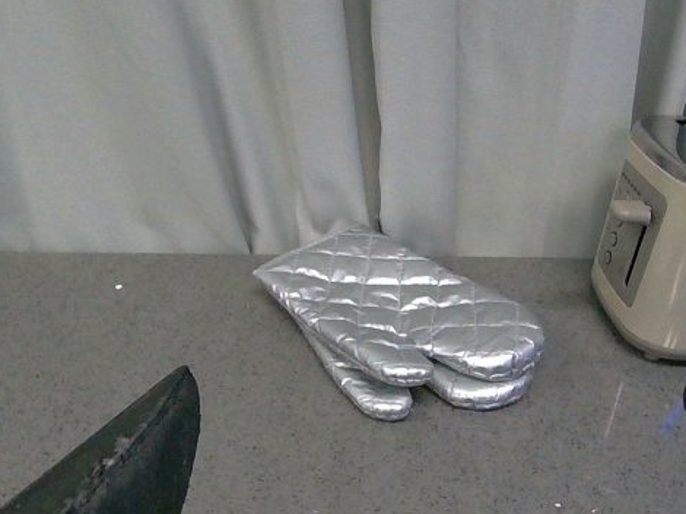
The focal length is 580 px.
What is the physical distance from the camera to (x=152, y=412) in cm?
8.4

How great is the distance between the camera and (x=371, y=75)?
0.593 metres

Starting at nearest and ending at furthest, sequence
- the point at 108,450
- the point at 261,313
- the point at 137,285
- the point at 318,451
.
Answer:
the point at 108,450 → the point at 318,451 → the point at 261,313 → the point at 137,285

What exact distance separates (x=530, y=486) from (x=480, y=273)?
0.292 metres

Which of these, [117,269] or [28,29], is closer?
[28,29]

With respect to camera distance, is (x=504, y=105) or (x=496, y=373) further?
(x=504, y=105)

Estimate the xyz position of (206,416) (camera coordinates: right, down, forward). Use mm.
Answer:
(-109, 129, 474)

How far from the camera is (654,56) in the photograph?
565 mm

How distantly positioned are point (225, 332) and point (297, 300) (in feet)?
0.263

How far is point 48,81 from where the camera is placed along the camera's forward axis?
1.968ft

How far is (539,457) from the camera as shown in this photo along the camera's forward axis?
42.7cm

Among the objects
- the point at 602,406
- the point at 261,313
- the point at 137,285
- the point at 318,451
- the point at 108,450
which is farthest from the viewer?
the point at 137,285

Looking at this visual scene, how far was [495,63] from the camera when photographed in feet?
1.885

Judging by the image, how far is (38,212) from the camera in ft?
2.230

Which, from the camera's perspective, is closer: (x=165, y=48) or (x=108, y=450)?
(x=108, y=450)

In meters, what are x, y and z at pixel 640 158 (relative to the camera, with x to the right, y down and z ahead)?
(0.254, -0.084, 0.482)

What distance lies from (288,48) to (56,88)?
243 millimetres

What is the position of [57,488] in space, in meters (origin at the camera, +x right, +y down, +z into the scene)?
(-0.034, 0.028, 0.071)

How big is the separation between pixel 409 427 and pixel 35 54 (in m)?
0.499

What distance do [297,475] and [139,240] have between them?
0.388 m

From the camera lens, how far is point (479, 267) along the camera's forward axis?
66.7 centimetres

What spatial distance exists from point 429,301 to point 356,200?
156 mm

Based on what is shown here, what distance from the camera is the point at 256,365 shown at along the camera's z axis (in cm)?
52.7
